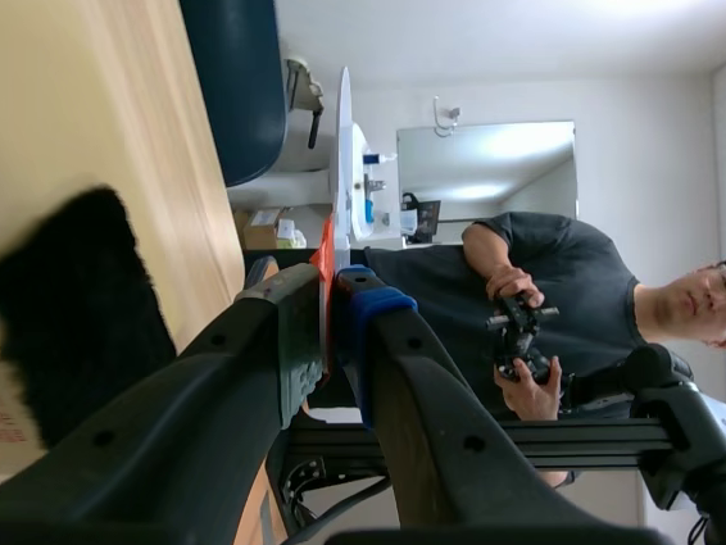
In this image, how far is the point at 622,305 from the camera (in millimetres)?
1108

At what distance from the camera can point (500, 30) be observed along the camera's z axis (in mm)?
2003

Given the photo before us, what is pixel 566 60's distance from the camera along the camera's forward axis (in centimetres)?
226.5

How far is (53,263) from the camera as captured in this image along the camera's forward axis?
0.169m

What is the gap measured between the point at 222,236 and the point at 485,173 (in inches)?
97.20

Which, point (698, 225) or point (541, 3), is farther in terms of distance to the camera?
point (698, 225)

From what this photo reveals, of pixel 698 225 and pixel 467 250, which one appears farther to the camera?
pixel 698 225

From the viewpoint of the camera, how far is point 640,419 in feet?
2.690

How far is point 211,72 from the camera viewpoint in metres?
0.568

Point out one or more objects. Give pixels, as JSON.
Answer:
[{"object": "person", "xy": [563, 300]}]

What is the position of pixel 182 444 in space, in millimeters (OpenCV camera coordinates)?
(-25, 24, 71)

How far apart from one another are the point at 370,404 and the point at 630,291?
3.890 ft

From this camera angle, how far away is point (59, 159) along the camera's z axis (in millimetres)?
178

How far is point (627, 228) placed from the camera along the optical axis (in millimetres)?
2445

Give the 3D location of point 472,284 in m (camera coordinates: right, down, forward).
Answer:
(0.244, 0.026, 1.111)

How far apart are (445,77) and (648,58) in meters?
0.929

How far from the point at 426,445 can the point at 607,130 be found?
2.762 m

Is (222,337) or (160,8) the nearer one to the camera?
(222,337)
